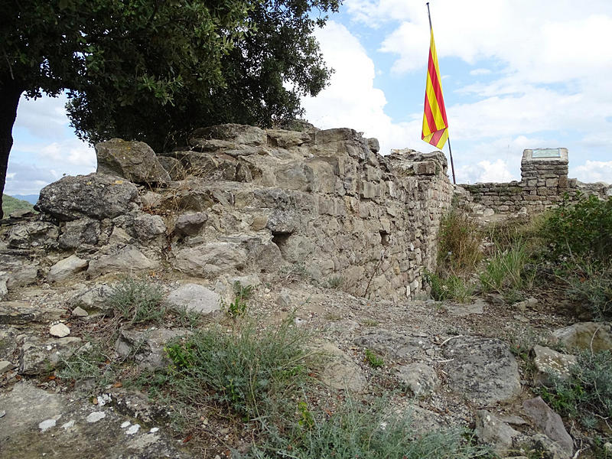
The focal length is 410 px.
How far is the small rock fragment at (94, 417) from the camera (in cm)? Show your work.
Opposite edges: (86, 420), (105, 413)
True size: about 8.4 cm
Apparent size = sqrt((105 - 86)^2 + (420 - 413)^2) = 20 px
Distance from the camera = focal length * true size / apparent size = 410 * 8.4 / 20 = 172.2 cm
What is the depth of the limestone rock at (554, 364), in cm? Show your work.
Opposite edges: (532, 362), (576, 362)
True size: about 23.8 cm
Apparent size = 576 - 532 = 44 px
Distance from the camera = focal length * true size / apparent size = 410 * 23.8 / 44 = 221.8 cm
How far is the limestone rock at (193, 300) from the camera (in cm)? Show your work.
Opposite edges: (167, 296), (221, 305)
True size: about 33.4 cm
Apparent size = sqrt((221 - 167)^2 + (305 - 296)^2) = 55 px
Distance from the camera = focal length * true size / apparent size = 410 * 33.4 / 55 = 249.0 cm
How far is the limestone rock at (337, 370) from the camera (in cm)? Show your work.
Opposite edges: (313, 351), (364, 389)
True size: about 32.6 cm
Apparent size = sqrt((364 - 313)^2 + (389 - 351)^2) = 64 px
Distance from the camera = focal length * true size / apparent size = 410 * 32.6 / 64 = 208.8 cm
